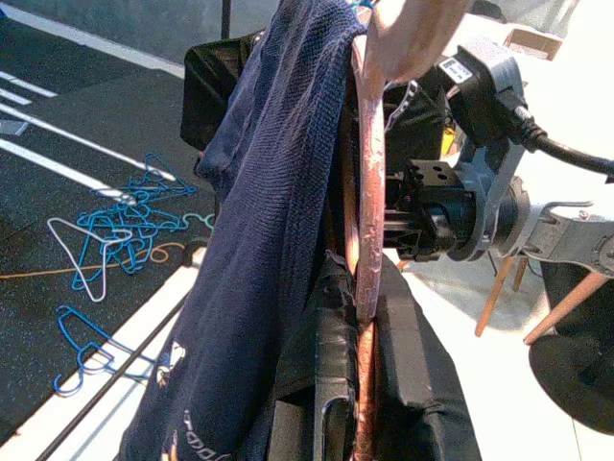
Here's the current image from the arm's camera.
Looking at the point at (477,324) and the point at (323,404), the camera sits closer to the point at (323,404).
From the lens, the point at (433,238) is about 23.1cm away.
The point at (193,116) lies at roughly 66.9cm from the camera.
Looking through the camera, the point at (517,347) is about 128.8cm away.
The distance between the lens and the point at (307,280) is 10.5cm.
